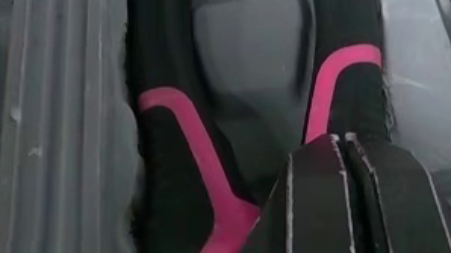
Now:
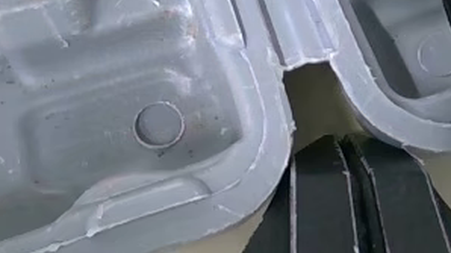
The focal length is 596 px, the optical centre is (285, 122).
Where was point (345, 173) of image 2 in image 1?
on the gripper
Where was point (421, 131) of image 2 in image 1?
out of view
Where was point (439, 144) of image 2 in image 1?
out of view
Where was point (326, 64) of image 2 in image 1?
out of view
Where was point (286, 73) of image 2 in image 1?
out of view
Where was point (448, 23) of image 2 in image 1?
out of view
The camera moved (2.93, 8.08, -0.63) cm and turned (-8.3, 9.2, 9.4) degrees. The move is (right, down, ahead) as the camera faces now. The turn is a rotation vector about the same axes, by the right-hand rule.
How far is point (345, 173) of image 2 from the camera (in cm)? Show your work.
Match in image 1: it moves with the camera, so can't triangulate
Estimated depth ≈ 7.6 cm
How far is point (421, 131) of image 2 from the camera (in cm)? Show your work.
Match in image 1: out of view, so can't triangulate
Estimated depth ≈ 8.3 cm
